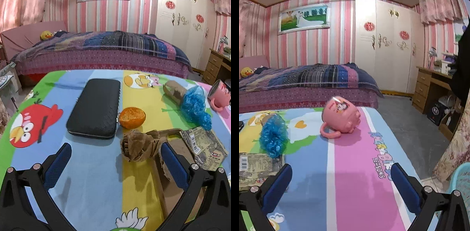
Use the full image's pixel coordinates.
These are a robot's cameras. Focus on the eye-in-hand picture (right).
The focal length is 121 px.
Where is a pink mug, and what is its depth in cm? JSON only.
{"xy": [340, 119], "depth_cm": 26.0}
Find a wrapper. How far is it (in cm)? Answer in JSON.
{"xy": [252, 164], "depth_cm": 18.3}
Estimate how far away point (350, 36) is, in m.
2.21
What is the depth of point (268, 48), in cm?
220.3
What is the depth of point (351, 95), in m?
0.99
